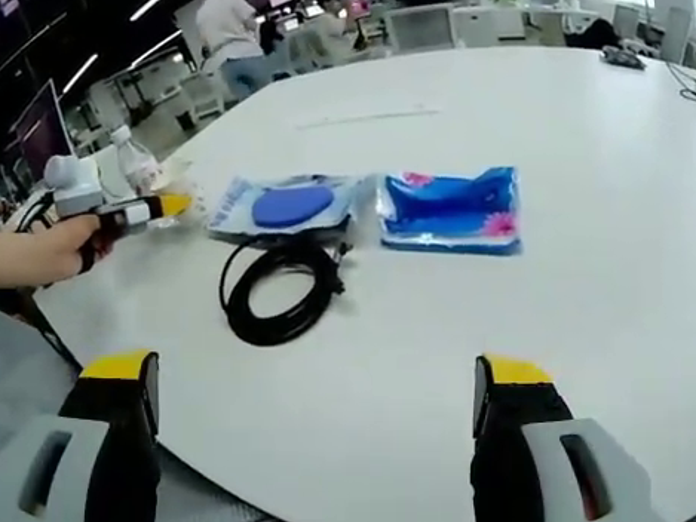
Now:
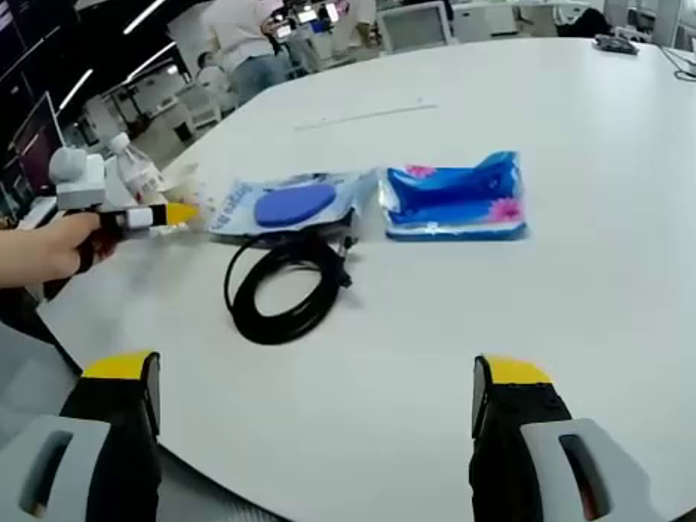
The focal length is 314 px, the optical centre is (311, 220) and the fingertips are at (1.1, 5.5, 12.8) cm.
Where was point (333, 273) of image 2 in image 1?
[327, 279]
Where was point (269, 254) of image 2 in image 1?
[264, 255]
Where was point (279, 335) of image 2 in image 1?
[273, 337]
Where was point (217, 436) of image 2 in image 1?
[211, 434]
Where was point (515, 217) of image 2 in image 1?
[510, 232]
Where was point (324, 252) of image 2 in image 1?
[319, 257]
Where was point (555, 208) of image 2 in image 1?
[553, 222]
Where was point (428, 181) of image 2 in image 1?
[425, 191]
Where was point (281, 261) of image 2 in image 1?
[276, 263]
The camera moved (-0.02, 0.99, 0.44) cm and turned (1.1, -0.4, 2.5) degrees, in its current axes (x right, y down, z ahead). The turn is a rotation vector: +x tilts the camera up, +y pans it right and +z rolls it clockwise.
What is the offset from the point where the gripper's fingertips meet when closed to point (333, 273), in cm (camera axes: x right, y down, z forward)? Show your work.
Match in image 1: (327, 279)
Lens distortion: small
With the camera's turn undone = (327, 279) rotated by (-1.1, 0.4, -2.5) degrees = (332, 284)
Disparity in y = 284 - 273 = 11 px
Pixels from centre = 284 - 220 = 64 px
Depth = (focal length * move down - pixels from centre * move ahead) / disparity = (314 * 0.99 - 64 * 0.44) / 11 = (310.86 - 28.16) / 11 = 282.7 / 11 = 25.7 cm
Right of the camera = (x - centre x) * depth / focal length = (333 - 311) * 25.7 / 314 = 1.8 cm
Down from the camera = (y - centre y) * depth / focal length = (273 - 220) * 25.7 / 314 = 4.3 cm
From the fingertips = (right, down, depth) - fingertips = (1.8, 4.3, 25.7) - (1.1, 5.5, 12.8) = (0.7, -1.2, 12.9) cm
If I closed now, would that point be between the fingertips? no
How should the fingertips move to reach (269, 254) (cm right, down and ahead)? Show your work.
Match in image 1: (264, 255)
Lens distortion: small
With the camera's turn undone = (264, 255) rotated by (-1.1, 0.4, -2.5) degrees = (268, 263)
Disparity in y = 263 - 254 = 9 px, too small to triangulate
Depth: about 31.4 cm
Right of the camera = (x - centre x) * depth / focal length = (269 - 311) * 31.4 / 314 = -4.2 cm
Down from the camera = (y - centre y) * depth / focal length = (254 - 220) * 31.4 / 314 = 3.4 cm
From the fingertips = (right, down, depth) - fingertips = (-4.2, 3.4, 31.4) - (1.1, 5.5, 12.8) = (-5.3, -2.1, 18.6) cm
If I closed now, would that point be between the fingertips? no
